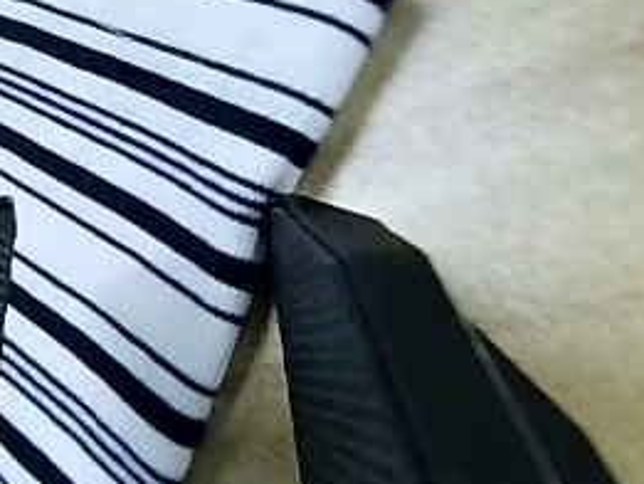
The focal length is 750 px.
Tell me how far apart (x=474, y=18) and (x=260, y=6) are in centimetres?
3.1

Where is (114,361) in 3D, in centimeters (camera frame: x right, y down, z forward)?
(-3.2, 1.9, 11.5)

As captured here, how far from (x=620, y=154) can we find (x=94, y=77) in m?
0.077

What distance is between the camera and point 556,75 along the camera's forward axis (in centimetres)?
10.2

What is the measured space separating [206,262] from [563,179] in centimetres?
4.8

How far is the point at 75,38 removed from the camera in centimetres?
12.3

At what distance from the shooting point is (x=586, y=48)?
101 millimetres

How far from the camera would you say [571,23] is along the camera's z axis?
10.2 cm

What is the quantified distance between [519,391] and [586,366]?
1.35 inches

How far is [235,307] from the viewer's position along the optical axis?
0.110 m

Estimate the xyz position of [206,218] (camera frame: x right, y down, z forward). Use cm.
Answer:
(-1.7, -0.3, 11.1)

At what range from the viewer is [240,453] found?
4.37 inches

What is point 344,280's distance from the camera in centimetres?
7.6

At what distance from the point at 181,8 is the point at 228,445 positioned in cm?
6.8

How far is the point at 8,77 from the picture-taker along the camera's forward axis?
0.416ft

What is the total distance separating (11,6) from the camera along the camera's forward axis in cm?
12.8

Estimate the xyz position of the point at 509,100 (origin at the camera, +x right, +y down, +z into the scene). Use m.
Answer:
(0.024, -0.019, 0.104)
